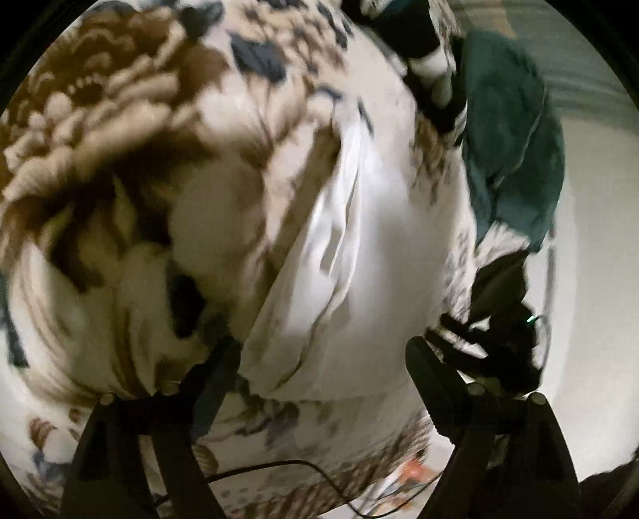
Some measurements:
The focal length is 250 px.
Quick one: depth of the spot at pixel (246, 130)? Measure in mm. A rough figure will do.
119 mm
From the camera's point of view, how much farther is the spot at pixel (298, 146) than the floral bed cover at (120, 160)? Measure in mm. A rough figure will do.
75 mm
At what distance from the camera does the spot at pixel (175, 214) appear? Measure in mm. A rough figure will do.
104 mm
Depth of the spot at pixel (406, 95) from the viewer? Measure in mm. A rough figure will do.
249 mm
Compute the depth of the spot at pixel (469, 158) in camera coordinates. Measure in mm. A rough figure will do.
468 mm
Compute the depth of the spot at pixel (153, 177) in camera coordinates. Measure in mm. A rough figure will do.
91 mm
Depth reading at the spot at pixel (238, 323)? Measure in mm. A rough figure will do.
141 mm
